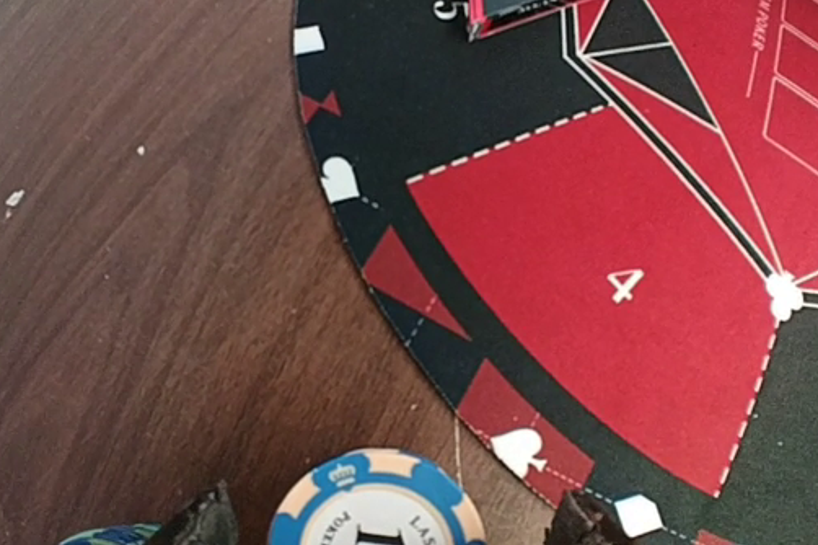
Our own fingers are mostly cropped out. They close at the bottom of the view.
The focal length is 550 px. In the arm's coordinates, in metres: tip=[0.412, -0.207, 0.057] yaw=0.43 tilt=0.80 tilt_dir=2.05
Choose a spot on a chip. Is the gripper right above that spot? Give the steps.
Chip: pixel (375, 532)
Going straight down, the gripper lands at: (391, 523)
Error right in the image ≈ -0.003 m
Error up in the image ≈ -0.002 m
Image right, in the arm's axes = (cos(yaw), sin(yaw)) = (cos(0.43), sin(0.43)) = (0.909, 0.417)
Image up, in the arm's axes = (-sin(yaw), cos(yaw)) = (-0.417, 0.909)
Move = error right × image right + error up × image up = -0.003 × (0.909, 0.417) + (-0.002) × (-0.417, 0.909) = (-0.002, -0.003) m
New position = tip + move = (0.412, -0.207) + (-0.002, -0.003) = (0.410, -0.210) m
Length of the move = √((-0.002)² + (-0.003)²) = 0.004 m
Lined up (within 0.02 m)? 0.004 < 0.02, so yes
